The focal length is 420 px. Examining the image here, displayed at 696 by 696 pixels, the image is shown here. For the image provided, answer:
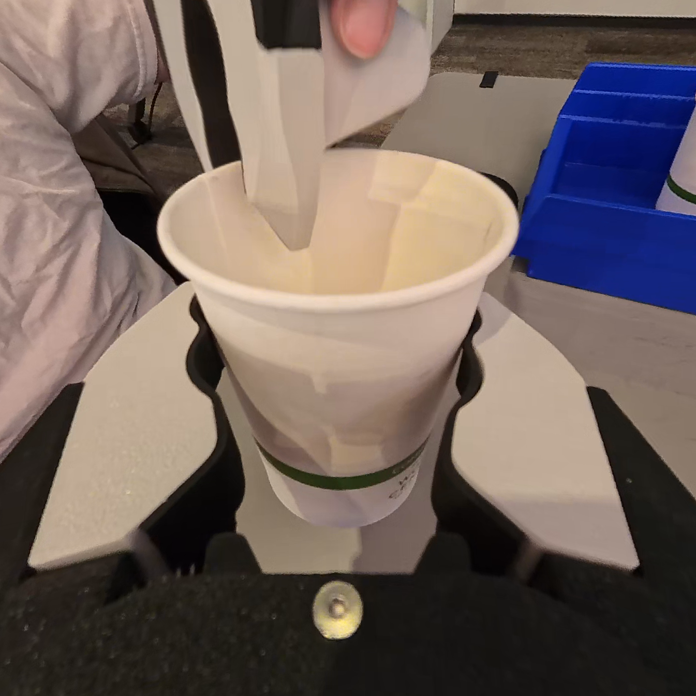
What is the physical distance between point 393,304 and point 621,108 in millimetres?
489

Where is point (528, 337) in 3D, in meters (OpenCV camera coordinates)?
(0.044, -0.003, 0.102)

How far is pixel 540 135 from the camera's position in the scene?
505mm

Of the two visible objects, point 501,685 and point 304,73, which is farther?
point 304,73

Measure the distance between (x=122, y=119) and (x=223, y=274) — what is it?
275.2 centimetres

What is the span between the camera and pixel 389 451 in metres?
0.120

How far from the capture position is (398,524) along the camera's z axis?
29.2 cm

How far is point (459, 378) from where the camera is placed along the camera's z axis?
0.107m

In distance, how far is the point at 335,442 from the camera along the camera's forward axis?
0.111 metres

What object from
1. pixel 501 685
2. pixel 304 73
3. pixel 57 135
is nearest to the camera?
pixel 501 685

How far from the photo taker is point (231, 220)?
0.124 meters

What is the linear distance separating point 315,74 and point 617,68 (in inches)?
17.54

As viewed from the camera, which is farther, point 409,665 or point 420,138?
point 420,138

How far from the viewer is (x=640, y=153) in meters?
0.431

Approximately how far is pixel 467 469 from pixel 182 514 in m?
0.046

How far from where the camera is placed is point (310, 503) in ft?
0.469

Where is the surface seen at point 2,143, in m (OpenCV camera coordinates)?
(-0.255, -0.151, 0.294)

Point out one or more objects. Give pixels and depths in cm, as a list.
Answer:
- grey tabletop [683, 404]: 31.0 cm
- blue plastic bin [640, 253]: 31.4 cm
